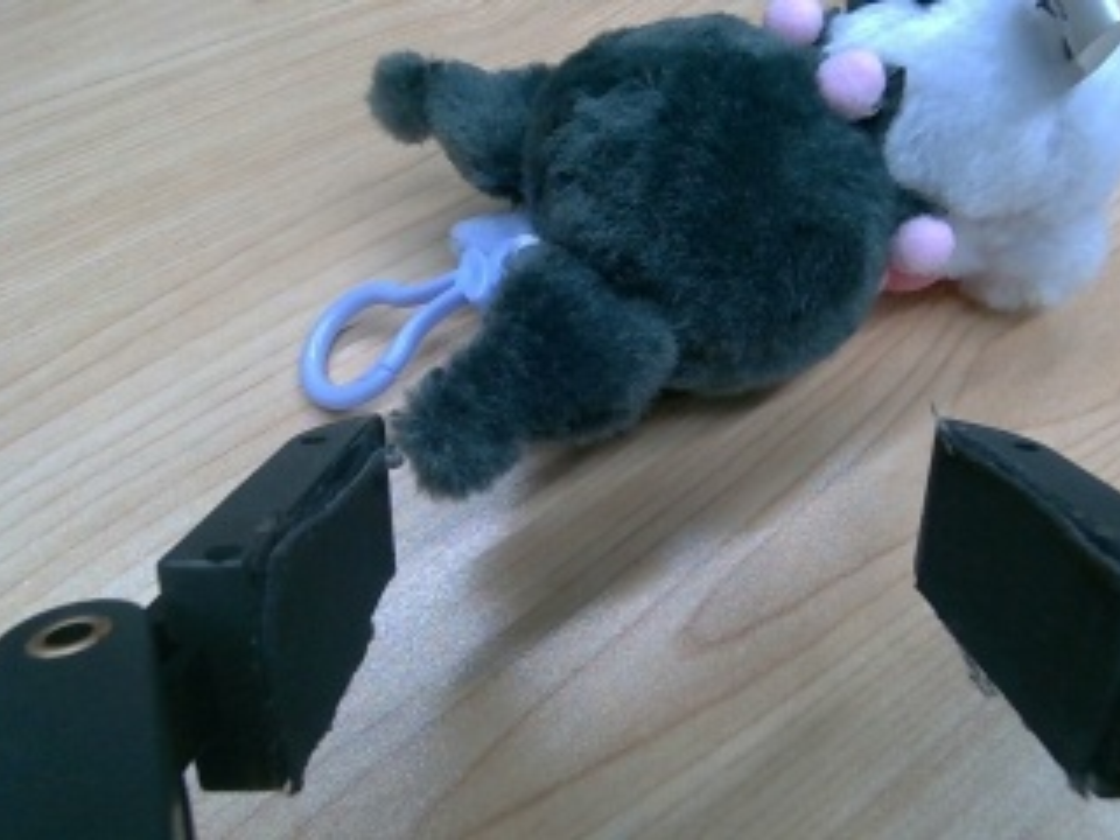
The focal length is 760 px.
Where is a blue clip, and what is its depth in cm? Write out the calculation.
Pixel: (488, 236)
Endpoints: (308, 390), (512, 214)
Span in the image = sqrt((512 - 308)^2 + (390 - 214)^2) = 269 px
Physical span: about 5.1 cm
Depth = focal length * physical span / span in the image = 760 * 5.1 / 269 = 14.4 cm
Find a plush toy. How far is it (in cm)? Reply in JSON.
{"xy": [1013, 131], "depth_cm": 11.3}
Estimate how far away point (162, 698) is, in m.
0.060
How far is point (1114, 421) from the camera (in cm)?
13.4
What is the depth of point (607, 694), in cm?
11.4
